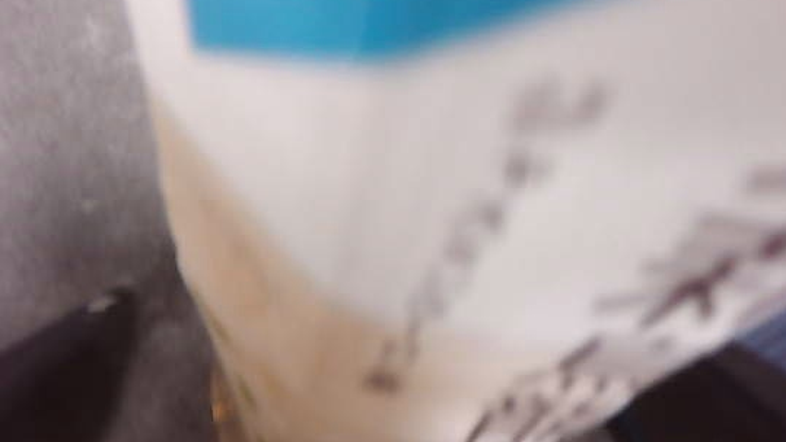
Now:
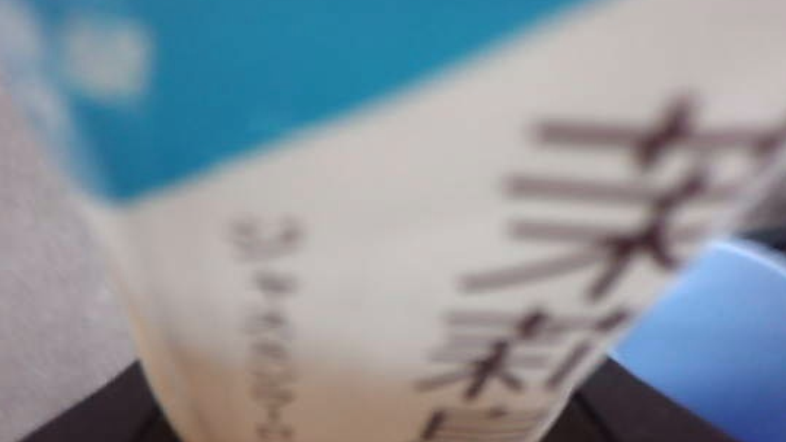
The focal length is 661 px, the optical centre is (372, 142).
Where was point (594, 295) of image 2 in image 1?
moved
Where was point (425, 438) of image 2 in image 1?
moved
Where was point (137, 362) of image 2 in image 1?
on the gripper
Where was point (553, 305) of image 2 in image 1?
moved
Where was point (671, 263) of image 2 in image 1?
moved
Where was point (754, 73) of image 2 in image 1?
out of view
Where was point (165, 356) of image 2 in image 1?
on the gripper
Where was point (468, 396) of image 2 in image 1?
moved
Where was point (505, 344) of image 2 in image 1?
on the gripper
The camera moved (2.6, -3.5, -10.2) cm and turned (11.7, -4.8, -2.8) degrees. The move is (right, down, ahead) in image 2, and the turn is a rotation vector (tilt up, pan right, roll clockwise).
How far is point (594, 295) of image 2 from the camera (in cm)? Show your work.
Same point in image 1: it moved, so can't triangulate
Estimated depth ≈ 5.3 cm
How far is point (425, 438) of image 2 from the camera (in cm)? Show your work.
Same point in image 1: it moved, so can't triangulate
Estimated depth ≈ 6.1 cm
